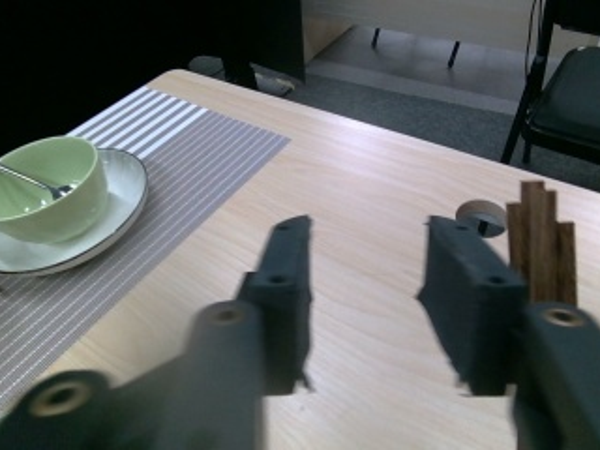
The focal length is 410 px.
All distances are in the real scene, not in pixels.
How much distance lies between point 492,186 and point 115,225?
0.399m

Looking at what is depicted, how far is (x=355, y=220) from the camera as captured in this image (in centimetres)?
40.7

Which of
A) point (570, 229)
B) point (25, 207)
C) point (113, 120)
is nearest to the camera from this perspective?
point (570, 229)

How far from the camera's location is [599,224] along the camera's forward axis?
35.5cm

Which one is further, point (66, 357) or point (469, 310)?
point (66, 357)

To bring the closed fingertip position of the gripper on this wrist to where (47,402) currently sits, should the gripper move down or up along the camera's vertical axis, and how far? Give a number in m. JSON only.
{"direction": "down", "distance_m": 0.018}

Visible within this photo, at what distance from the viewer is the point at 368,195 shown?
1.399ft

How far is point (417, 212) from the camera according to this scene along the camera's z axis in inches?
15.75

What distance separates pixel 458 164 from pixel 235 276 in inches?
10.46

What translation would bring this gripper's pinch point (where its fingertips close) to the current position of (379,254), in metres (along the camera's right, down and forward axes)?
(0.056, 0.021, 0.263)

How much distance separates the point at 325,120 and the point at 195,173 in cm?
17.5

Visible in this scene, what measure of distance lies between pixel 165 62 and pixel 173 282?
5.057 feet

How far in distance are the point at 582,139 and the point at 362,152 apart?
59.1 centimetres

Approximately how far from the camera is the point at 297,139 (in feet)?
1.667

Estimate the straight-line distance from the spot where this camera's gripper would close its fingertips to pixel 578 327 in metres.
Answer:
0.057

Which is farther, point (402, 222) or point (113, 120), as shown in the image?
point (113, 120)

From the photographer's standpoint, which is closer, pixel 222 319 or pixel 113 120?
pixel 222 319

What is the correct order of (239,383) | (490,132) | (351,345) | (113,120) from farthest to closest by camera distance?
(490,132) > (113,120) > (351,345) > (239,383)

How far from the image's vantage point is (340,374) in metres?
0.308

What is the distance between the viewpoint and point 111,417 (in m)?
0.057

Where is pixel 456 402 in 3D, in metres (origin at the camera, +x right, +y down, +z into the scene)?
(0.111, 0.126, 0.280)

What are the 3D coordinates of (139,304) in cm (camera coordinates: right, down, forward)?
(-14.5, 7.2, 38.2)

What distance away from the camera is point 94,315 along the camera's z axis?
382mm

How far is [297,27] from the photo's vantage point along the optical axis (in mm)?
1434

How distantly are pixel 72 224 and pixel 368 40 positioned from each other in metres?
1.959

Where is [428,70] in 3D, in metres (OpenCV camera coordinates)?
(0.575, -0.693, 1.775)

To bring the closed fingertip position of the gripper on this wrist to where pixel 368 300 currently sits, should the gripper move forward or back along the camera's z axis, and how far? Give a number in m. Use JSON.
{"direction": "forward", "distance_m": 0.233}
